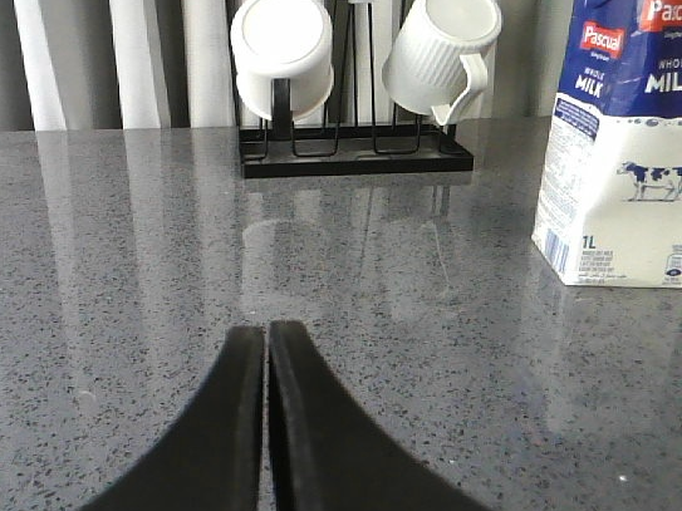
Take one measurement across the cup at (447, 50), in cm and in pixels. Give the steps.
Actual size ≈ 8.4 cm
Edges: (402, 28), (487, 70)
Size in pixels = sqrt((487 - 402)^2 + (70 - 28)^2) = 95 px
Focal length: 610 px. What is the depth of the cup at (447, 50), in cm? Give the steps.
Depth = focal length * actual size / size in pixels = 610 * 8.4 / 95 = 53.9 cm
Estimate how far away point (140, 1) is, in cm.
69.8
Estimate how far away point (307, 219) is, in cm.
48.9
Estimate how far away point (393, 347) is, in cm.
32.9
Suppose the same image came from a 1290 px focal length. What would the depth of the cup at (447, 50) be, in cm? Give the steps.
Depth = focal length * actual size / size in pixels = 1290 * 8.4 / 95 = 114.1 cm
